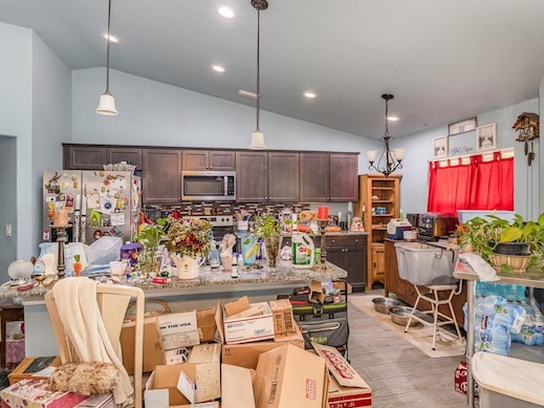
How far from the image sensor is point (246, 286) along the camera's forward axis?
2488mm

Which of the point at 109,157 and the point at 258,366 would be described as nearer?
the point at 258,366

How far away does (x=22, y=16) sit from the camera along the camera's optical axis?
11.3ft

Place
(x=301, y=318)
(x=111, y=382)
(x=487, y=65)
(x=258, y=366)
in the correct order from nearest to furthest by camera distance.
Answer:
(x=111, y=382), (x=258, y=366), (x=301, y=318), (x=487, y=65)

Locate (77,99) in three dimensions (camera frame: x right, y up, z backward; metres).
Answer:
(-2.97, 1.60, -4.97)

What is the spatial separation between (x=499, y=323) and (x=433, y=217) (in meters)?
2.52

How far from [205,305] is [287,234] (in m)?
2.09

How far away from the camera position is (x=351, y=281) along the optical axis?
17.2 feet

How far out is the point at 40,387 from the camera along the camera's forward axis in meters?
1.54

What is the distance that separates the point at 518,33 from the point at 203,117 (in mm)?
4218

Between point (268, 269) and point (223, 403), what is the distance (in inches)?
39.7

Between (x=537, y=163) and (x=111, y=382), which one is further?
(x=537, y=163)

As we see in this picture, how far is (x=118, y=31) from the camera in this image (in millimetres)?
3755

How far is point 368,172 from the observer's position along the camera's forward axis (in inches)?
239

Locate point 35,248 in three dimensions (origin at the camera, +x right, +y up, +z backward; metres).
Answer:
(-2.76, -0.51, -3.83)

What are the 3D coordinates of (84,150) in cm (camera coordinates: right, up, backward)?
(-272, 77, -473)

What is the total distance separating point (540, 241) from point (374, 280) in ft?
11.5

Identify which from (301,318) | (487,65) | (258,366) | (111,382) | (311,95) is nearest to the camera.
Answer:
(111,382)

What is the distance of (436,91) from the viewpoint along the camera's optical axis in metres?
3.71

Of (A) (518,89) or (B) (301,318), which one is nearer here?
(B) (301,318)

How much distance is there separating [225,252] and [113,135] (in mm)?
3704

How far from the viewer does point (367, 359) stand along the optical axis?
3028mm

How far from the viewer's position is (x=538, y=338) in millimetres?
2193
